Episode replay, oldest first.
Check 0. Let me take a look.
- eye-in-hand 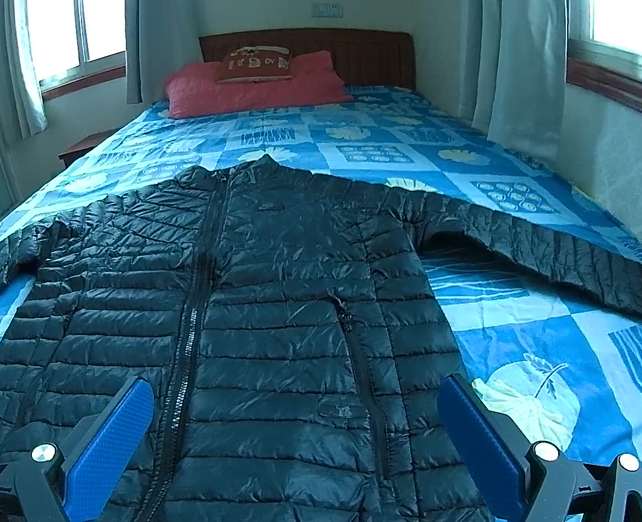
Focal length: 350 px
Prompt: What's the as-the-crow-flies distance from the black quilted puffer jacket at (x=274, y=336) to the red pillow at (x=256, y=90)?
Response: 128.0 cm

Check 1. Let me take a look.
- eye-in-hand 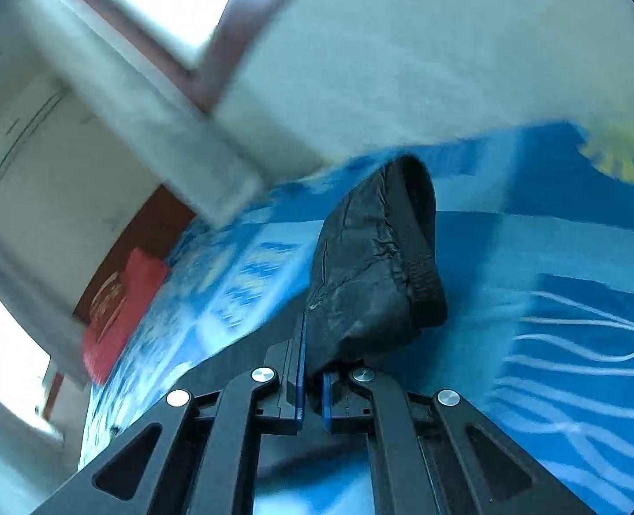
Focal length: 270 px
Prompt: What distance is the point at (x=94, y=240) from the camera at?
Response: 127.6 cm

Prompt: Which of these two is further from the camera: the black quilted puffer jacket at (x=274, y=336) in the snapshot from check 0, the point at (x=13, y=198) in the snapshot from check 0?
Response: the point at (x=13, y=198) in the snapshot from check 0

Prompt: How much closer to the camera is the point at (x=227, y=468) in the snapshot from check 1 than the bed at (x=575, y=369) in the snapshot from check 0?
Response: 23.3 cm

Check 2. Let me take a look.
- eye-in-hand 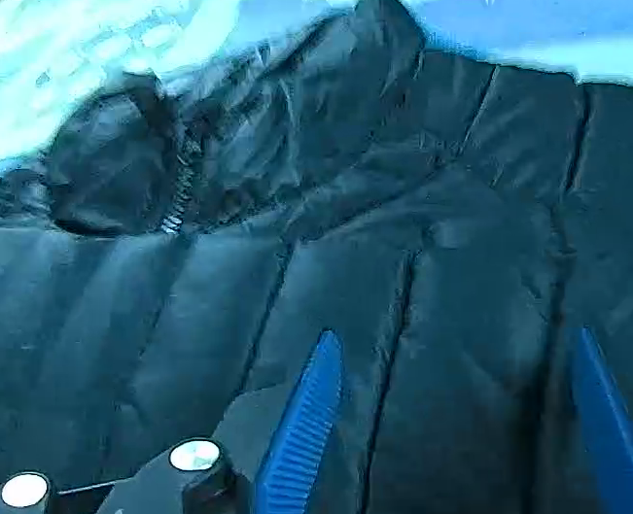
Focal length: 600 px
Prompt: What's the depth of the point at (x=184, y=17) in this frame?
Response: 43.1 cm

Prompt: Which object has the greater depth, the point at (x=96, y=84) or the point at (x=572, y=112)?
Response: the point at (x=96, y=84)

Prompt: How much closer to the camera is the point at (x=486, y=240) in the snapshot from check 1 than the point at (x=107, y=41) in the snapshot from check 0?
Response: 130.9 cm

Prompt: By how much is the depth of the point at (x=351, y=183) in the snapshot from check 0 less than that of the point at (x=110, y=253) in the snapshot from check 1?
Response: 71.4 cm

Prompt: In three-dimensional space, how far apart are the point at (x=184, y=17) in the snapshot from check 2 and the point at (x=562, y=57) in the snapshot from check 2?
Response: 30.1 cm

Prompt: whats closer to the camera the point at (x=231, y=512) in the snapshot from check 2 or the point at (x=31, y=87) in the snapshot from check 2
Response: the point at (x=231, y=512) in the snapshot from check 2

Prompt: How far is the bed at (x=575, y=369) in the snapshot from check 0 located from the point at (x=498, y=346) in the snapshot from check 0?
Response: 9.7 cm

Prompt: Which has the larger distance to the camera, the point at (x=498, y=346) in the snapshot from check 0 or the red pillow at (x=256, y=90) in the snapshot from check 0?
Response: the red pillow at (x=256, y=90) in the snapshot from check 0

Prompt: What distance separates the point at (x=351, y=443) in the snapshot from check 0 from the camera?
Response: 22.2 cm

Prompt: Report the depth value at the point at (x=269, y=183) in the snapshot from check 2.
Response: 23.5 cm

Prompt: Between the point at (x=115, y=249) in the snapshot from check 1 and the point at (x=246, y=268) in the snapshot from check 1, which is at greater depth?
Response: the point at (x=115, y=249) in the snapshot from check 1

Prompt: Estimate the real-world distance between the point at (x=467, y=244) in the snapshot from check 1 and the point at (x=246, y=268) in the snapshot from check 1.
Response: 34.6 cm

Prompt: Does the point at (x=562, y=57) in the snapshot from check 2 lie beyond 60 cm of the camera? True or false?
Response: false

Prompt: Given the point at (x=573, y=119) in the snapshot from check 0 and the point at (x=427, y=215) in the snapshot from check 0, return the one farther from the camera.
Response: the point at (x=573, y=119) in the snapshot from check 0

